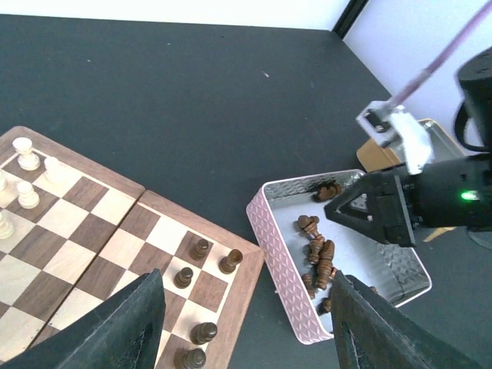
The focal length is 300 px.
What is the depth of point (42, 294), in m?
0.234
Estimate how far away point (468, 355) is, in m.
0.374
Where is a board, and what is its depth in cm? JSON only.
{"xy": [60, 234], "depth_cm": 26.1}
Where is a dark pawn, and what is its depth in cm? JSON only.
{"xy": [204, 332], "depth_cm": 22.8}
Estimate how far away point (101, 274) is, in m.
0.256
